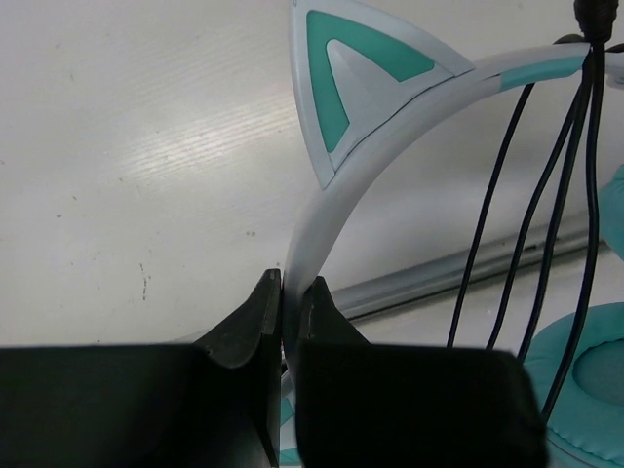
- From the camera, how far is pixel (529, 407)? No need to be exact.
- Somewhere near 3 centimetres.
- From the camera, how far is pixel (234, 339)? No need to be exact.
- Somewhere near 8 centimetres.
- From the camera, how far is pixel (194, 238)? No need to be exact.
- Somewhere near 38 centimetres.
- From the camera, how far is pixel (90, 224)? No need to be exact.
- Somewhere near 37 centimetres.
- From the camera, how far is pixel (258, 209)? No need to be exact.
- Somewhere near 37 centimetres.
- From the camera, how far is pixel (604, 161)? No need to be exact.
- Somewhere near 35 centimetres.
